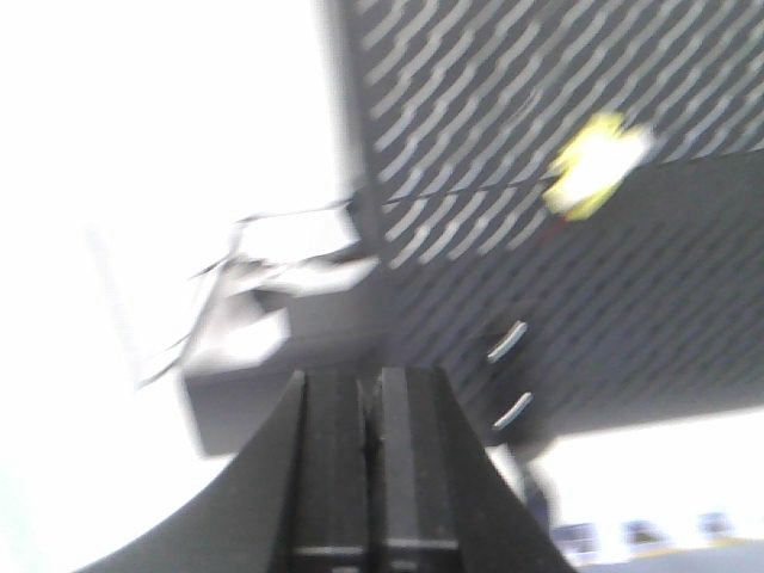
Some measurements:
Operator: How wide is the yellow switch where the fingers would close on it?
a. 1.1 centimeters
b. 2.0 centimeters
c. 6.3 centimeters
d. 3.5 centimeters
Robot: d. 3.5 centimeters
Operator: How far from the camera would you say the yellow switch is?
a. 11.8 centimeters
b. 30.6 centimeters
c. 19.0 centimeters
Robot: b. 30.6 centimeters
